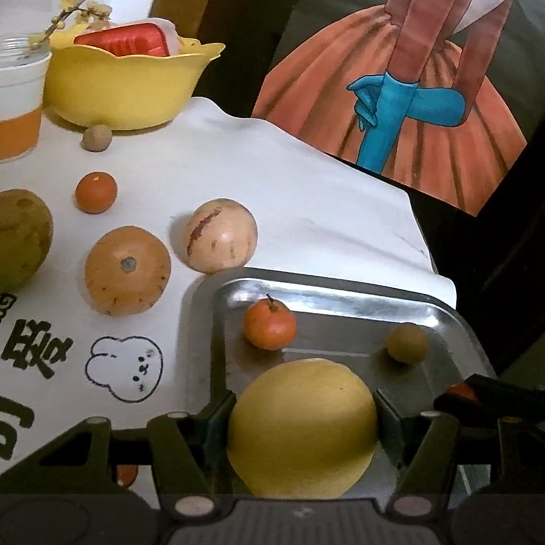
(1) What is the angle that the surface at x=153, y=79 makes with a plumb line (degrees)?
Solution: 20 deg
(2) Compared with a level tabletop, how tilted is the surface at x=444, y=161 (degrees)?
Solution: 90 deg
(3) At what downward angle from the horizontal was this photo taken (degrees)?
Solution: 38 deg
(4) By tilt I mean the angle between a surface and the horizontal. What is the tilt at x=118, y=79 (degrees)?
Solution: 68 deg
